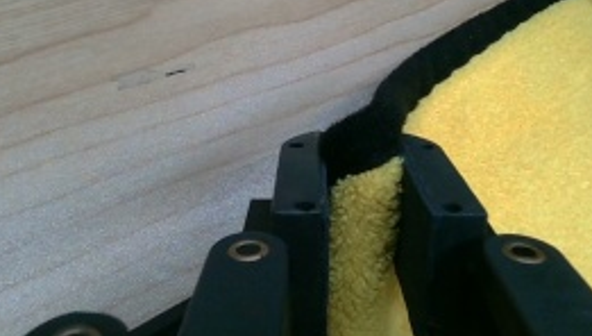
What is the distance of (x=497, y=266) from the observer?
66 mm

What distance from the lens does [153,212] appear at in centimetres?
10.6

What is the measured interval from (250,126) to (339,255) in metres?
0.047

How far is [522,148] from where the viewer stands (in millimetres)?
113

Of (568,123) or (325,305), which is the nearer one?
(325,305)

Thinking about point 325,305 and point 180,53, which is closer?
point 325,305

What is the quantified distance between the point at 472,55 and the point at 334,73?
38 mm

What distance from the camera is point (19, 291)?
0.093 metres

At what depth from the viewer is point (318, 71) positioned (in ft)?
0.443

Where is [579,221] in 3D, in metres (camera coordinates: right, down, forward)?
(0.060, 0.011, 0.103)

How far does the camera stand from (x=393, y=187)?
0.089 metres

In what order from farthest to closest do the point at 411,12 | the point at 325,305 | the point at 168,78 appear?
the point at 411,12, the point at 168,78, the point at 325,305

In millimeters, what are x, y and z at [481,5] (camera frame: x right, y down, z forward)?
(65, -56, 166)

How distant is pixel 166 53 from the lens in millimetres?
127

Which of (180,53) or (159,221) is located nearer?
(159,221)

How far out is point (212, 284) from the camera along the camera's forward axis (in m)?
0.064

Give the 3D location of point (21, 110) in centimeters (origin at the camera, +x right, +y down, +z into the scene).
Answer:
(-6.1, -1.3, 11.0)

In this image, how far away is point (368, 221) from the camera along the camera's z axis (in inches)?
3.47

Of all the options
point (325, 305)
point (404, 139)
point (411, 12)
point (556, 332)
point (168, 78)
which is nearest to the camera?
point (556, 332)

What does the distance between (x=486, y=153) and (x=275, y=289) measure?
0.223ft

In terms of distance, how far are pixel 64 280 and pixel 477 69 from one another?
10.8 centimetres

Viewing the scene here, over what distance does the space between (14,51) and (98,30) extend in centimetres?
2.0
